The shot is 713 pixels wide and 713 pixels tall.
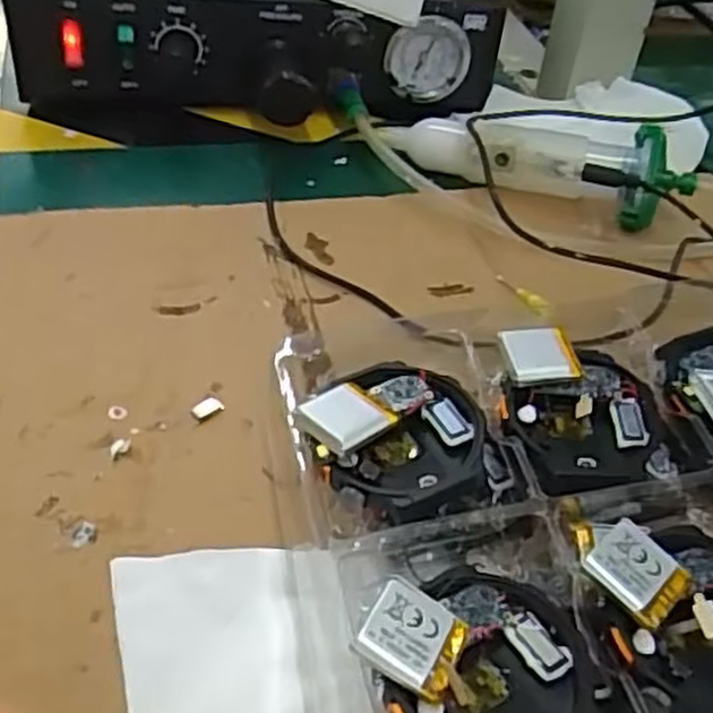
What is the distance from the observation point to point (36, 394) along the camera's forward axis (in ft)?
0.945

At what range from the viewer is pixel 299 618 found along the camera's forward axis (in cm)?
23.7

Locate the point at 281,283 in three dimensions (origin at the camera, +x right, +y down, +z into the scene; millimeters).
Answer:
(-30, -29, 343)

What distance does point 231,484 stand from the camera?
271 millimetres

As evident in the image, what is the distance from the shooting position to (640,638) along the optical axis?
0.208m

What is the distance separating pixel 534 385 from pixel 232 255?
14.8 cm

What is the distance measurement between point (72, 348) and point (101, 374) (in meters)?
0.017

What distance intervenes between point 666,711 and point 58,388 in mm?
209

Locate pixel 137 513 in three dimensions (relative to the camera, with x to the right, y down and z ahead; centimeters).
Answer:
(-6.5, 4.7, 26.0)

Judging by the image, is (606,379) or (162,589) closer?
(162,589)

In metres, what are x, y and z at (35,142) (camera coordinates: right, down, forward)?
(-0.149, -0.100, 0.408)

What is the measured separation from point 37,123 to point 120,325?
15.6cm

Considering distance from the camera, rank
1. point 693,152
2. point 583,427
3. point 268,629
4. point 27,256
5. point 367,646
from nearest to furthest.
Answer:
point 367,646, point 268,629, point 583,427, point 27,256, point 693,152

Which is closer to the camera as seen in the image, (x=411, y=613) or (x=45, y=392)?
(x=411, y=613)

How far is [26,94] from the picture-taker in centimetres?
41.9

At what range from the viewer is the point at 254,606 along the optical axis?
0.239 m

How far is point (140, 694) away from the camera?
219mm

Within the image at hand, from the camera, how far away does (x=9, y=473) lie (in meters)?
0.268

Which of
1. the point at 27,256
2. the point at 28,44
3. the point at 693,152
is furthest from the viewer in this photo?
the point at 693,152

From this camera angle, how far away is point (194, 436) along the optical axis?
0.936ft

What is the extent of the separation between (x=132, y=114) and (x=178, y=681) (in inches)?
11.85

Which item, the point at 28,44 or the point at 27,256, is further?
the point at 28,44

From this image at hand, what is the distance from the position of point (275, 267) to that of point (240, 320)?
0.034m
